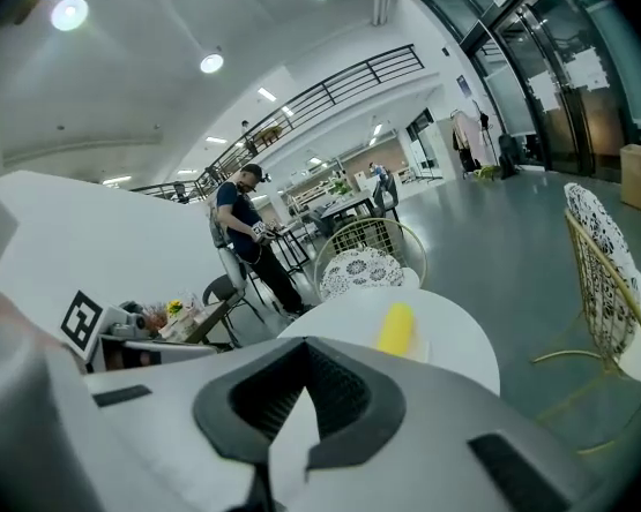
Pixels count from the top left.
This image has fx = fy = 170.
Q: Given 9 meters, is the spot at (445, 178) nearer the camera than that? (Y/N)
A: Y.
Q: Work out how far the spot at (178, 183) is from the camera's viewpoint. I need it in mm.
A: 4477 millimeters.
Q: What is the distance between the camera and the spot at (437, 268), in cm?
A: 156.9 centimeters.
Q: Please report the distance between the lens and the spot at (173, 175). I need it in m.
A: 4.587 meters.
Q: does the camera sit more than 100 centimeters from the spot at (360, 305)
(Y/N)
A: N.
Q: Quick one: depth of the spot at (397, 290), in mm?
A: 434 millimeters.
